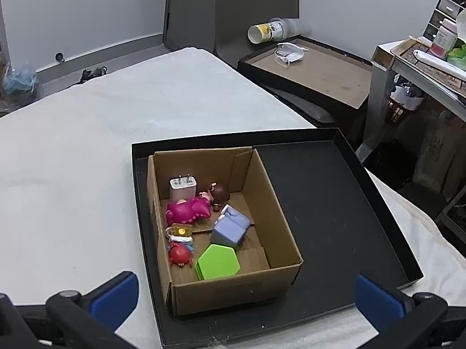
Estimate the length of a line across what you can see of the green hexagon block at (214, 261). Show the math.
Actual size ≈ 5.3 cm
Endpoints: (194, 266), (236, 256)
Apparent size = √((236 − 194)² + (266 − 256)²) = 43 px
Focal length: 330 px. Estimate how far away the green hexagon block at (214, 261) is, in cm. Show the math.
Distance from the camera = focal length × actual size ÷ apparent size = 330 × 5.3 ÷ 43 = 40.7 cm
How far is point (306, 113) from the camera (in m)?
0.811
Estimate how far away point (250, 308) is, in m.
0.436
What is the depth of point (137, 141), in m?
0.610
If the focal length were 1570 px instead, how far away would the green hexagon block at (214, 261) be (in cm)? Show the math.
Distance from the camera = focal length × actual size ÷ apparent size = 1570 × 5.3 ÷ 43 = 193.5 cm
